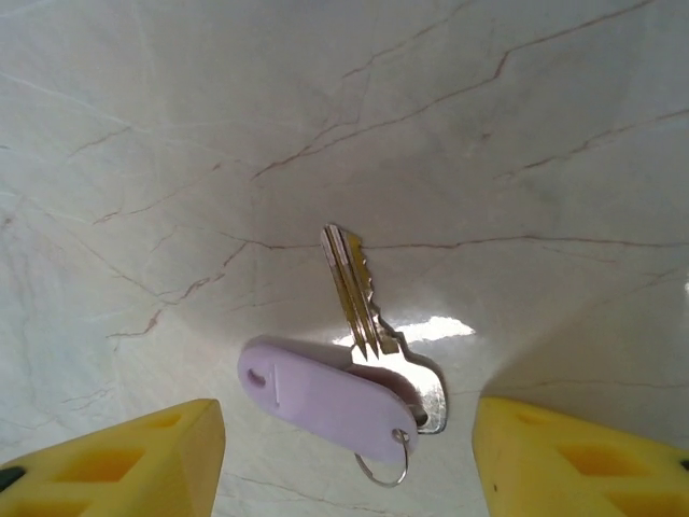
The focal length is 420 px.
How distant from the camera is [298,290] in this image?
95 millimetres

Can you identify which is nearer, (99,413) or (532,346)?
(532,346)

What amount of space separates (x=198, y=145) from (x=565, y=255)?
7.4 centimetres

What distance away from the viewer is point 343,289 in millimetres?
90

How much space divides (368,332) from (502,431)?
0.03 metres

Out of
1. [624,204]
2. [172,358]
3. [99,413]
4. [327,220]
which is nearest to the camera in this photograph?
[624,204]

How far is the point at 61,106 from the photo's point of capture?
9.8 centimetres

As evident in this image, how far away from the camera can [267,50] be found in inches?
2.94

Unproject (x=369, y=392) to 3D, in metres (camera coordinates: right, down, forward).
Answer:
(0.007, 0.031, 0.099)

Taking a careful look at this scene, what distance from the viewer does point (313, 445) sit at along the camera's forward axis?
4.56 inches

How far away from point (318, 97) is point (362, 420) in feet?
0.25

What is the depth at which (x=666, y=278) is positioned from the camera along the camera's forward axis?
66mm

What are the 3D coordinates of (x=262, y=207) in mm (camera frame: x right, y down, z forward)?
(-16, -11, 89)

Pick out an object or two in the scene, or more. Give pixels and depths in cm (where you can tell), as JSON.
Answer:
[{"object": "small split ring", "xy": [384, 469]}, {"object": "lilac tag", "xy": [324, 393], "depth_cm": 10.5}]

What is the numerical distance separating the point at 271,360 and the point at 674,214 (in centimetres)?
8.7

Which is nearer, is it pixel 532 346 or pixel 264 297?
pixel 532 346

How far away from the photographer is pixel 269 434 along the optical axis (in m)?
0.12

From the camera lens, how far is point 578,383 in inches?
3.14
